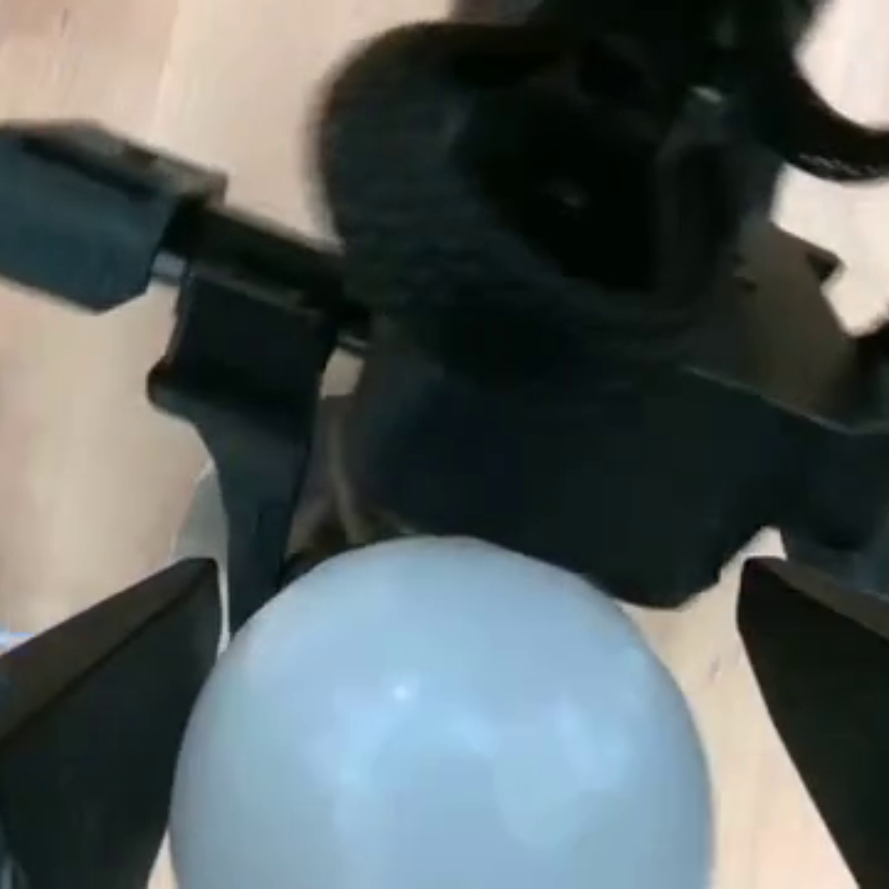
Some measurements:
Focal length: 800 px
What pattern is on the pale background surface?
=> It has a faint wood grain.
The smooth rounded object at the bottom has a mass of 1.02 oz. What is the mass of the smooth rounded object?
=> 1.02 oz
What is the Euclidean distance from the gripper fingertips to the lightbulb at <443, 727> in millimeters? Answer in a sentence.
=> The Euclidean distance from the gripper fingertips to the lightbulb at <443, 727> is 38 millimeters.
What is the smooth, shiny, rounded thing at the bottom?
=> It looks like a frosted white lightbulb.
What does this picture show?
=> A smooth white rounded object, which looks like a frosted lightbulb, sits between two dark gripper fingers, with blurry black mechanical parts and a pale wooden surface behind it.
